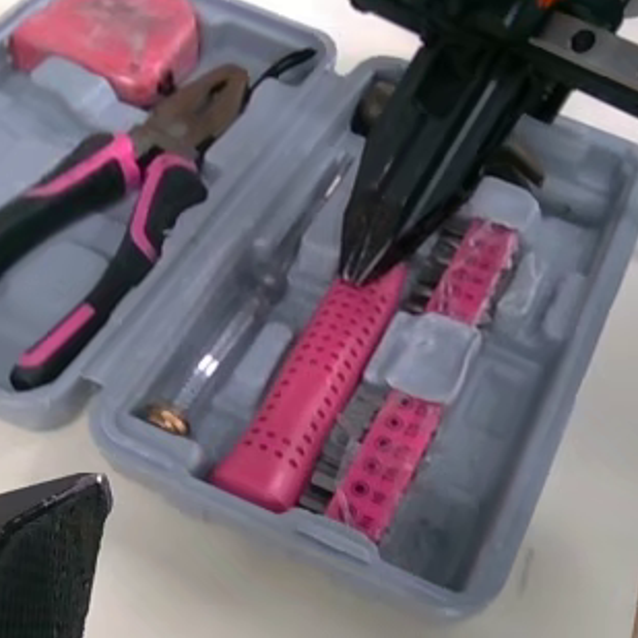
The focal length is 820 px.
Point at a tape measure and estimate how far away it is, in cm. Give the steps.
Location: (106, 38)
Edges: (40, 9), (197, 60)
Size in pixels = sqrt((197 - 40)**2 + (60 - 9)**2) = 165 px
Real size ~ 6.2 cm
Depth = focal length * real size / size in pixels = 820 * 6.2 / 165 = 30.8 cm
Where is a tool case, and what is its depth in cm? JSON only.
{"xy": [570, 273], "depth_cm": 27.2}
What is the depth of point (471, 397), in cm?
24.7
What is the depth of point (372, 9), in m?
0.223
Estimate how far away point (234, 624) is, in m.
0.212
